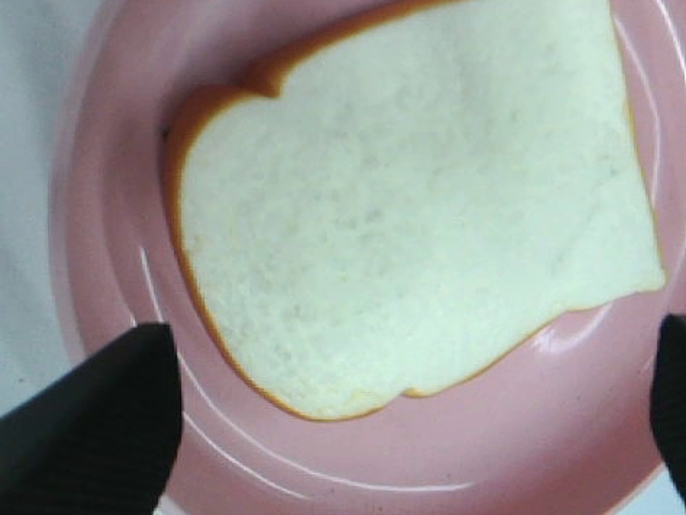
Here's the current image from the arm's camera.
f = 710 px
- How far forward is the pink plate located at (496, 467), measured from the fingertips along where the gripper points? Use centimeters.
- Still 8.5 cm.
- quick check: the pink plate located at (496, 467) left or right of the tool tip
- Looks like right.
